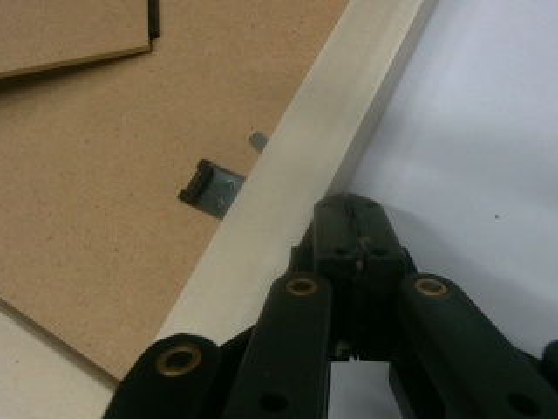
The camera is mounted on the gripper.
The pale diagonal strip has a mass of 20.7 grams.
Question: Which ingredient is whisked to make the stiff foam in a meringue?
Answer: Egg whites are whisked to make the stiff foam in a meringue.

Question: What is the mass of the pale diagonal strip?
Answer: The pale diagonal strip has a mass of 20.7 grams.

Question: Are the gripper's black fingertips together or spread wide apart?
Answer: The fingertips are together.

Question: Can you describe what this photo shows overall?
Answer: A black gripper with brass-coloured rings at its joints reaches in from the bottom of the view, next to a pale strip that runs diagonally. To the left of the strip is a brown board with small metal fittings, and to the right is a plain whitish surface.

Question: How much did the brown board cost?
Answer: Can't tell from the photo.

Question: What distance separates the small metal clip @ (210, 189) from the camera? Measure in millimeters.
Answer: Around 124 millimetres.

